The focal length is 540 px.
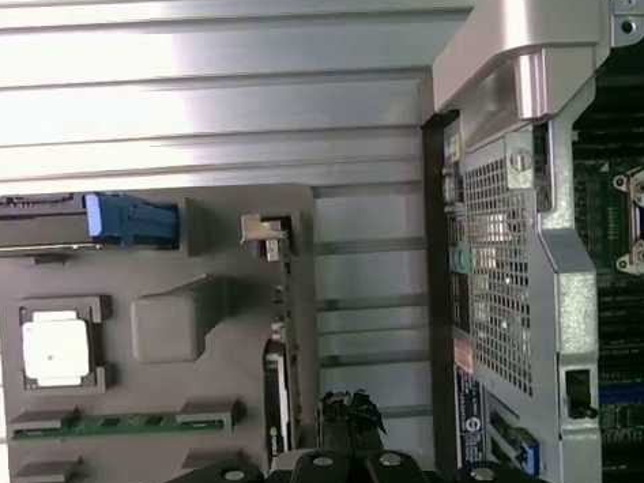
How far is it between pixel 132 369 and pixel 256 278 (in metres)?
0.106

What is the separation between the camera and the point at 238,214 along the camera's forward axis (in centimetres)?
36.8

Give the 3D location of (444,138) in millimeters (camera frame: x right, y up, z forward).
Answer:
(81, 68, 356)

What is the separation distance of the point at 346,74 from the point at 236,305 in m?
0.177

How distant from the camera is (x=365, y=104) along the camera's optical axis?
375 mm

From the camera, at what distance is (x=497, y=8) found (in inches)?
8.63

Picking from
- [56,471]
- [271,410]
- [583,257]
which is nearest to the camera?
[583,257]

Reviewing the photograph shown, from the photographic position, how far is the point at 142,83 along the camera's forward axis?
0.372 metres

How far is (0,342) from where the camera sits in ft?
1.187

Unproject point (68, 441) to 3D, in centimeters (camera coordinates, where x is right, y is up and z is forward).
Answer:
(-17.4, -13.8, 36.2)

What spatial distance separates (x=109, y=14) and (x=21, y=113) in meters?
0.092

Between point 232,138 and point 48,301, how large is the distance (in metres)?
0.164

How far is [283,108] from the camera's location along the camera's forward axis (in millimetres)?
374

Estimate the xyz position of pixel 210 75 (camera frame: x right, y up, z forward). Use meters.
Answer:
(-0.077, 0.114, 0.373)

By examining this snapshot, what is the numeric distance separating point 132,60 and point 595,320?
328 millimetres

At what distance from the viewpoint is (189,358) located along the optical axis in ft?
0.751

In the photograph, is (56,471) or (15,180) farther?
(15,180)

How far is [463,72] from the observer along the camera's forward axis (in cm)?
26.4

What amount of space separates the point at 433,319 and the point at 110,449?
23.9 cm

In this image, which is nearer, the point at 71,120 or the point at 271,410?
the point at 271,410

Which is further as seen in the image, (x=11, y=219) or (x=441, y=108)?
(x=441, y=108)

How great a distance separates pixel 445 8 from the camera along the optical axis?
1.231 ft

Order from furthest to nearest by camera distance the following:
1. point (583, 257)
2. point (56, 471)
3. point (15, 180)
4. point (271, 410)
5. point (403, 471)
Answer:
point (15, 180) > point (56, 471) > point (271, 410) > point (583, 257) > point (403, 471)
